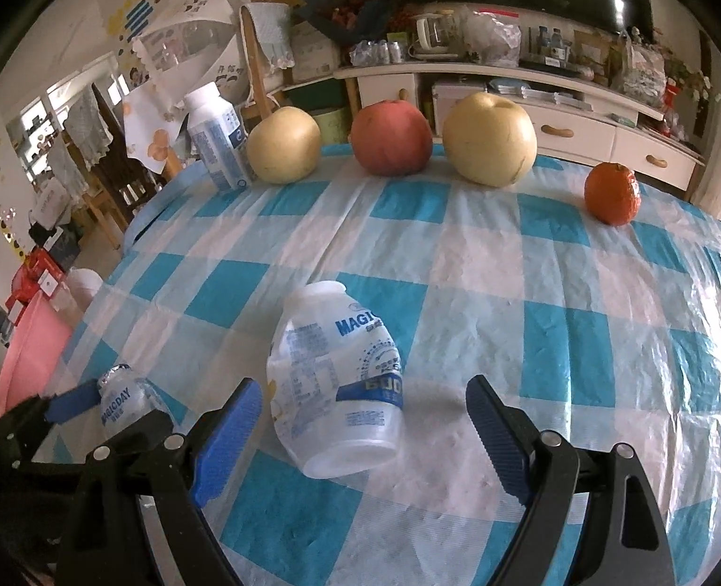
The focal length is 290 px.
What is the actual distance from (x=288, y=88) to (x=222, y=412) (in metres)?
1.51

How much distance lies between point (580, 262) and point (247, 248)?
0.25m

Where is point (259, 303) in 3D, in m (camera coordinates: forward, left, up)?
(0.179, 0.065, -0.006)

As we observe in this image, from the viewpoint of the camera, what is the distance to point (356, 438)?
8.6 cm

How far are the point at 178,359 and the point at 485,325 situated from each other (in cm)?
18.9

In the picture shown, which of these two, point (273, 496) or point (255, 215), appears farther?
point (255, 215)

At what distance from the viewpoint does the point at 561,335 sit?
124mm

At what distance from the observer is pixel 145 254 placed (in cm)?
27.0

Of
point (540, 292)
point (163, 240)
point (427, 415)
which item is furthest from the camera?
point (163, 240)

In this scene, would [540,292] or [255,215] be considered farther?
[255,215]

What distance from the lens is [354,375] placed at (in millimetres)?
116

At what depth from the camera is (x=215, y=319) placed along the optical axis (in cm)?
17.8

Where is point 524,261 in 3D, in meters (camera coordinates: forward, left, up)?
(0.159, -0.101, 0.020)

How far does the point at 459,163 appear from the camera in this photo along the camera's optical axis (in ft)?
0.68

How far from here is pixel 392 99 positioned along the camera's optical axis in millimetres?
1004

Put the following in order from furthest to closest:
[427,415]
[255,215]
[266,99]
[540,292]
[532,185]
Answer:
[266,99], [255,215], [532,185], [540,292], [427,415]

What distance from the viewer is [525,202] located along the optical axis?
19.3 cm

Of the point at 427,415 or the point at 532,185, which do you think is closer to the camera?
the point at 427,415

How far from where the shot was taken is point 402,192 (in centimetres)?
22.7

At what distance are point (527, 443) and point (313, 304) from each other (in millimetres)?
109

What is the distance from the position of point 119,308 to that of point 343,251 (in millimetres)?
237

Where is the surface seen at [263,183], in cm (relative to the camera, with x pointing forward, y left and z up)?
(29.7, 10.8, 12.3)

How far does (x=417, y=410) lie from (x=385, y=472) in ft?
0.10
